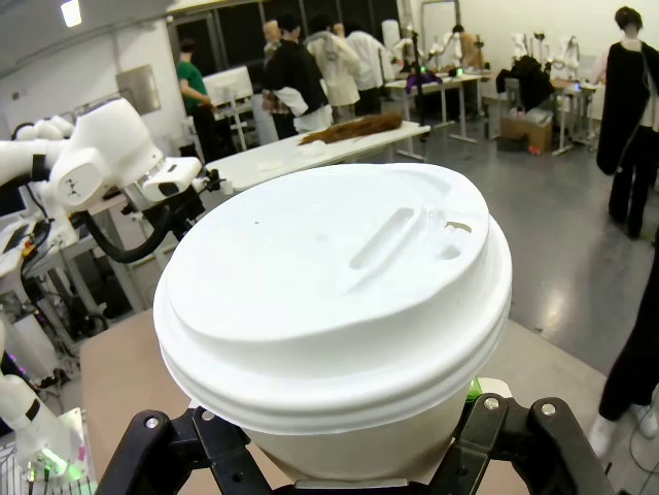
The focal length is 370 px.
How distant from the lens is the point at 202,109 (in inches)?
156.08

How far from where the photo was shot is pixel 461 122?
453.4cm

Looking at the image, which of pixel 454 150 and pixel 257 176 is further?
pixel 454 150

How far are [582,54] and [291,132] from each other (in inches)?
152.12

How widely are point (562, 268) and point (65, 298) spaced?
126.62 inches

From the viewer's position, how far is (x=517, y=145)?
414.8cm

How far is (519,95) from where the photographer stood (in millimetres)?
3677

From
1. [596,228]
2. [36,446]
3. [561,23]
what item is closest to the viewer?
[36,446]

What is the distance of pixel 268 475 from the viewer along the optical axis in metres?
0.50

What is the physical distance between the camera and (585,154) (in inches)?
145.35

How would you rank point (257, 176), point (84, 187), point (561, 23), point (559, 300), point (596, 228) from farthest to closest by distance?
point (561, 23) → point (596, 228) → point (559, 300) → point (257, 176) → point (84, 187)

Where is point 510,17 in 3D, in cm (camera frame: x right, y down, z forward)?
(255.9, -337.6, 410.2)

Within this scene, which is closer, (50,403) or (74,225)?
(50,403)

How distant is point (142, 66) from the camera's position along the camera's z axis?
5.06m

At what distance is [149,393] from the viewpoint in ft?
2.20

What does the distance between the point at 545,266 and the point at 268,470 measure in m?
2.26

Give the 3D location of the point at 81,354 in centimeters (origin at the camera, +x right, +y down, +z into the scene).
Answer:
(-64.0, 25.4, 79.8)

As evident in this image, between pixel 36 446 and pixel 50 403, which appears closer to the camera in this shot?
pixel 36 446

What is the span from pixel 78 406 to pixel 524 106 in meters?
4.98

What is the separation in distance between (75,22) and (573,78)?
6.34 meters

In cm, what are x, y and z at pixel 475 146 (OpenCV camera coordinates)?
(179.7, -134.0, 426.3)

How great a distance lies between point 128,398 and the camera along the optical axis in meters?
0.66

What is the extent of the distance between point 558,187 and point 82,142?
12.145 ft
